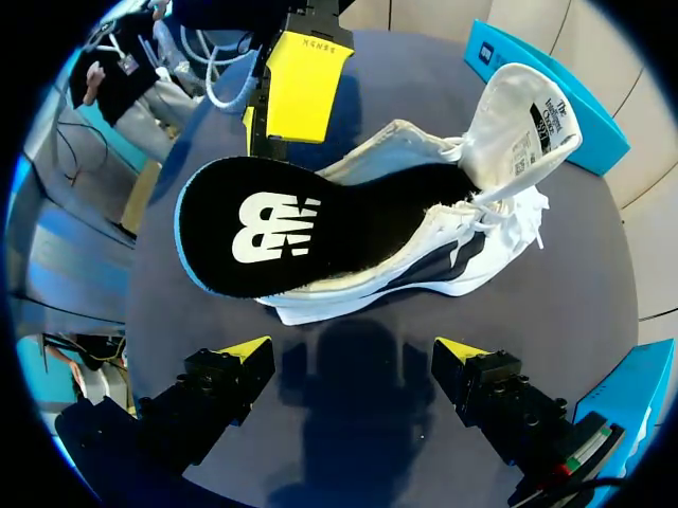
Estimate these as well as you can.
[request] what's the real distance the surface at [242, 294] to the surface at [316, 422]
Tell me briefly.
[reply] Estimated: 16.0 centimeters.
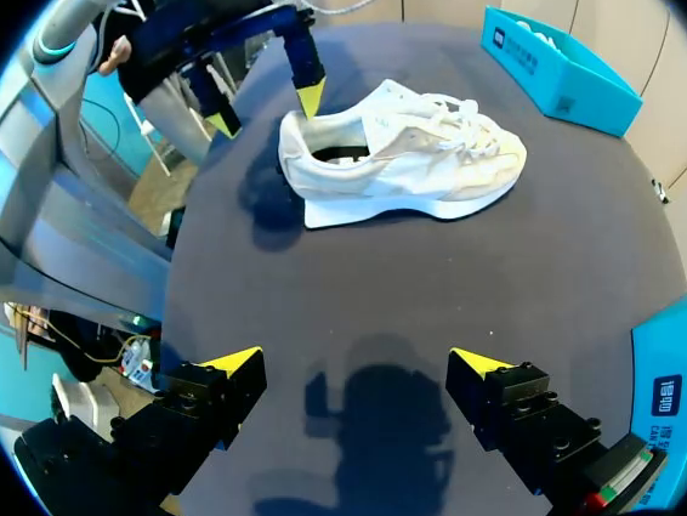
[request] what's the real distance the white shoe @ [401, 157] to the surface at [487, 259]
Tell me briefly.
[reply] Estimated: 14.4 centimeters.
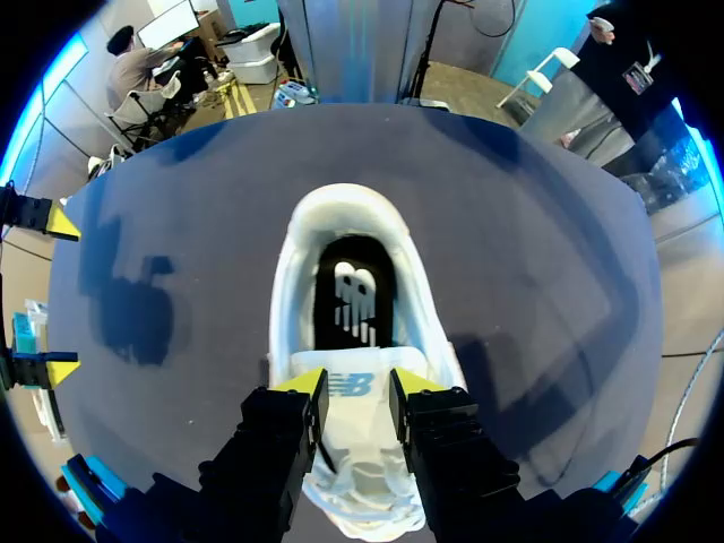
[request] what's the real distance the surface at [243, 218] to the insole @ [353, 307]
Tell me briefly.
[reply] Estimated: 15.4 centimeters.
